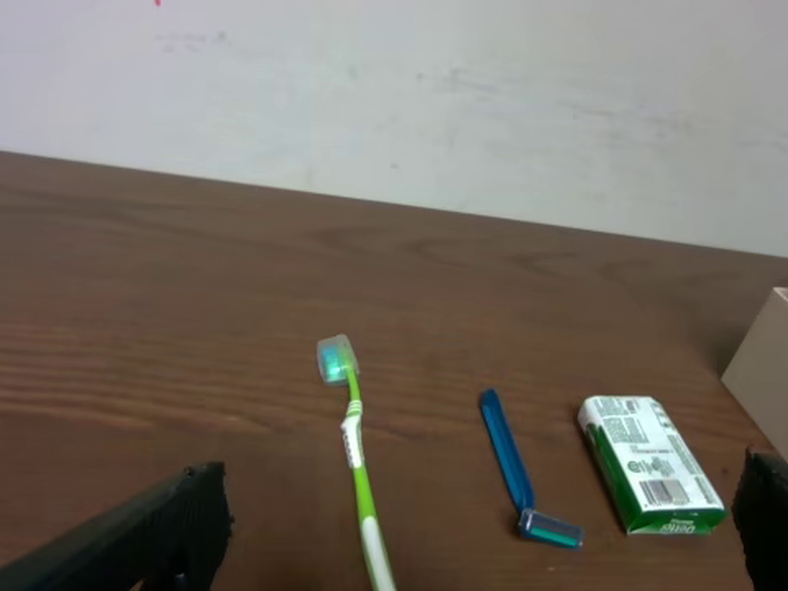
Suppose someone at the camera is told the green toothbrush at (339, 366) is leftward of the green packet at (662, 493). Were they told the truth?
yes
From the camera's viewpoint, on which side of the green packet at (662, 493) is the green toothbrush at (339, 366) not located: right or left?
right
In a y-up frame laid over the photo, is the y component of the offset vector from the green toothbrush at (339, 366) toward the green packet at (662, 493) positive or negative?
negative
